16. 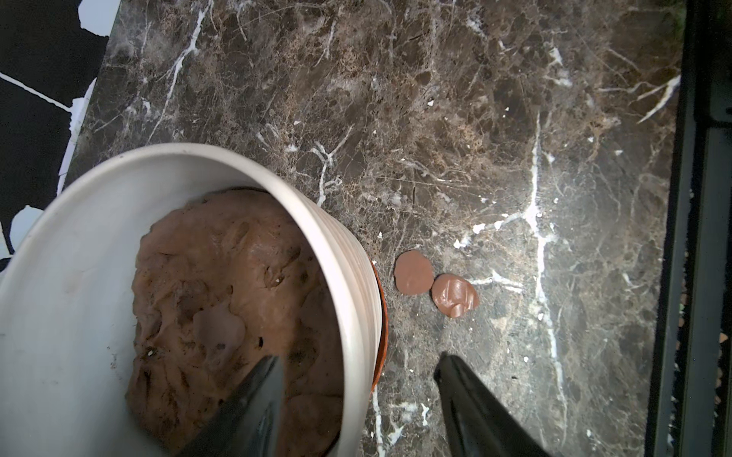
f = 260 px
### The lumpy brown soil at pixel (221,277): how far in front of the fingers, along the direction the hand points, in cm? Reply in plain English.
8.1 cm from the fingertips.

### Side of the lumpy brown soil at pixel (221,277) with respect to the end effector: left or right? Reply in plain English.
Left, that's it.

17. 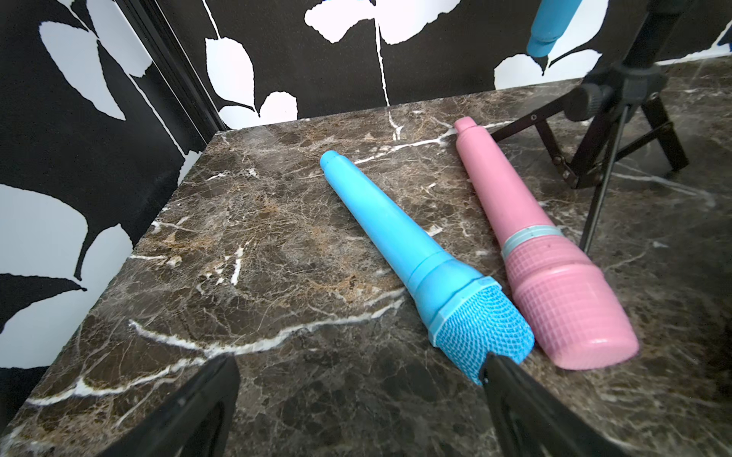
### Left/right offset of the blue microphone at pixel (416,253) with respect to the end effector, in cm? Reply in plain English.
That's 3.6 cm to the right.

